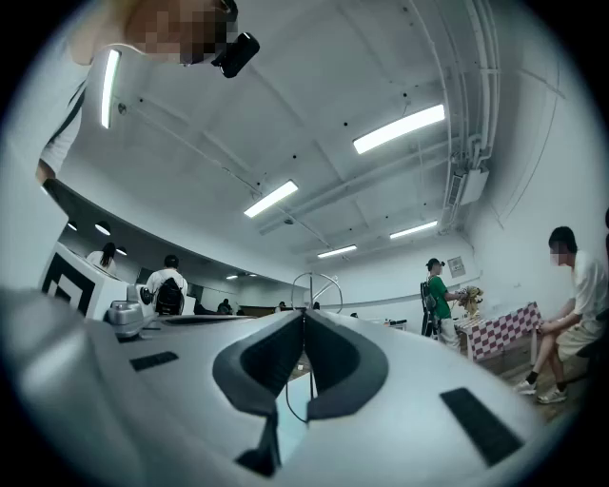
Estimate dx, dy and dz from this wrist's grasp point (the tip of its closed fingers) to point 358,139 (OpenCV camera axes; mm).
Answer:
(659, -1264, 1321)

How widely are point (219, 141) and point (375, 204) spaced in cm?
355.0

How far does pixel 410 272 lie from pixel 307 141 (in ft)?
13.517

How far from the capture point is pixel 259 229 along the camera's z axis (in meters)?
3.901

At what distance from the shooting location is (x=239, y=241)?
3459 millimetres

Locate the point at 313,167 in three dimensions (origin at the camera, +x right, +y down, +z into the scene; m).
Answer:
(0.206, -1.455, 2.643)

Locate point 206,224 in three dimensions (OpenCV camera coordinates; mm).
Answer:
(-2168, -375, 2851)

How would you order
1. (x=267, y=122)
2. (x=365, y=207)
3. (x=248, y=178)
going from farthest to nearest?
(x=365, y=207), (x=248, y=178), (x=267, y=122)

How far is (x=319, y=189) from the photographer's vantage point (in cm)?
307.6

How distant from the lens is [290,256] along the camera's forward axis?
4767 mm

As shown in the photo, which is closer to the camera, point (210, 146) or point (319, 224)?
point (210, 146)

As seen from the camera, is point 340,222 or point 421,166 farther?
point 340,222

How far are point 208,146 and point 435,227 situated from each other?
5708 millimetres

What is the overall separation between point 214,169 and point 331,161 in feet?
7.681

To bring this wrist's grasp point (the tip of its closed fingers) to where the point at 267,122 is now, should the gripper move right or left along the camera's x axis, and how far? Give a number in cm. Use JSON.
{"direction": "left", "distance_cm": 57.2}

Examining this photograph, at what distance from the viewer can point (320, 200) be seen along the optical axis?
124.16 inches

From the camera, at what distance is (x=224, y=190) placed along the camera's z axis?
294.9 centimetres

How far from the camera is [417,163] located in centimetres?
207.6

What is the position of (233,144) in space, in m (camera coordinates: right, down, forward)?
(-1.279, -1.802, 2.201)

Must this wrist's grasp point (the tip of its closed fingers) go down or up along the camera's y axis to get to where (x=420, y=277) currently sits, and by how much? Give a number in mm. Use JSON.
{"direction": "down", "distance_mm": 922}

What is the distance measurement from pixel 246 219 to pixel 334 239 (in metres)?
2.593

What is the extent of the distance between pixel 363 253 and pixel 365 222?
1.307 meters

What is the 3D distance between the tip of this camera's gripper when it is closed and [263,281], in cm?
516.1

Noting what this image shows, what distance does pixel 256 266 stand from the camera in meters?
3.746

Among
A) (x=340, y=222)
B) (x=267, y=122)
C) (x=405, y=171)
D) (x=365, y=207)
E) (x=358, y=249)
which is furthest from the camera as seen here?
(x=358, y=249)

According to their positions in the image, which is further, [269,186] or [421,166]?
[269,186]

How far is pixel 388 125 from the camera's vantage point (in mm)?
1212
